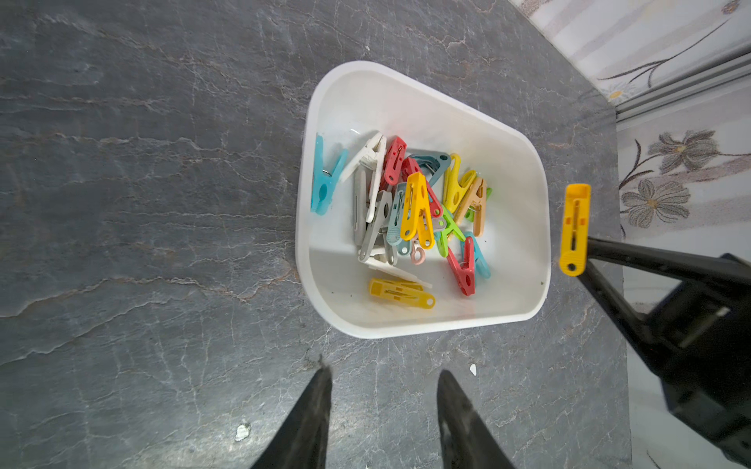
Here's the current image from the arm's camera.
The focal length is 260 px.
Is the white storage box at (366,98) left or right of the robot hand? -> left
How much does the wrist need to advance for the fingertips to be even with the white storage box (cm)? -> 15.1
How should the TCP move vertically in its camera image, up or down, to point straight at the white storage box? -> up
